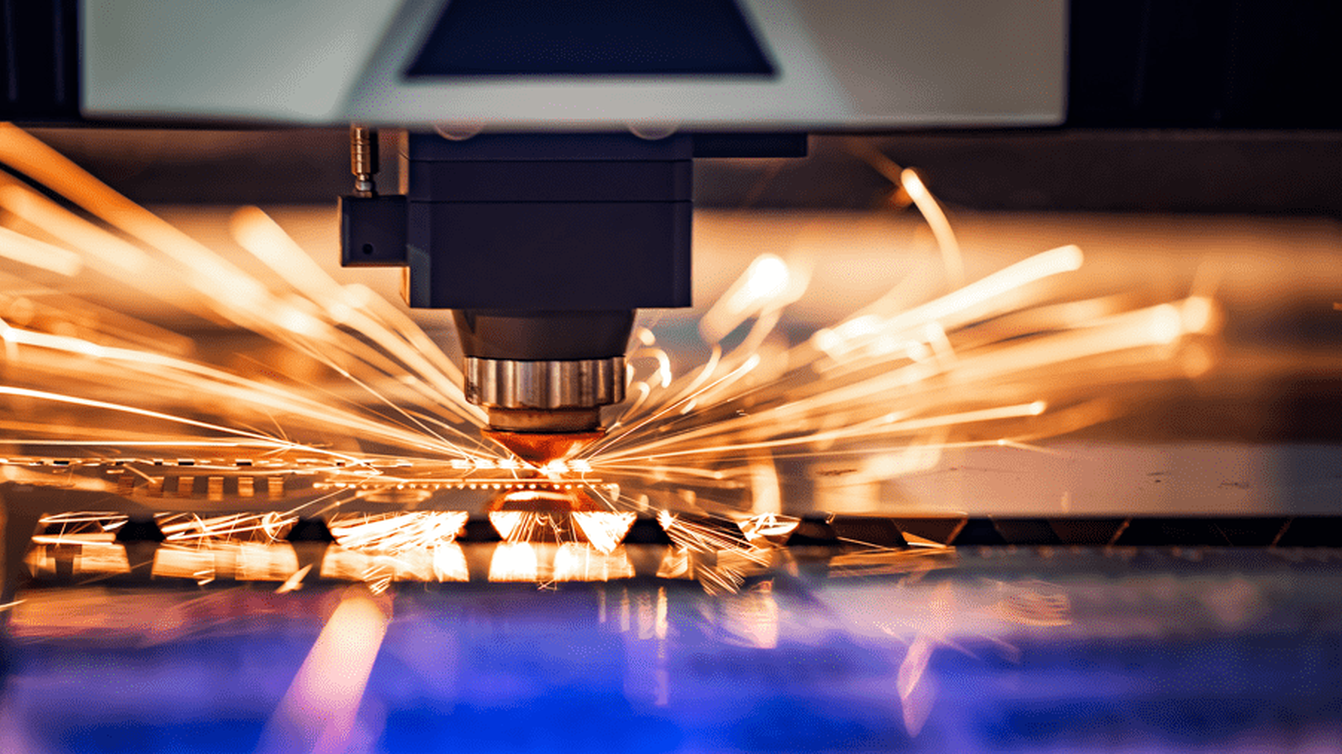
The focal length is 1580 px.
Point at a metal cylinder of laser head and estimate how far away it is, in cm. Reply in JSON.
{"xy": [543, 382], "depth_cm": 42.4}
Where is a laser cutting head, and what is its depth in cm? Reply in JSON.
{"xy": [542, 258], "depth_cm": 39.5}
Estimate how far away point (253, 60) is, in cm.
35.2
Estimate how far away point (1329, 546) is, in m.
0.561
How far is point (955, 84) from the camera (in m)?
0.355
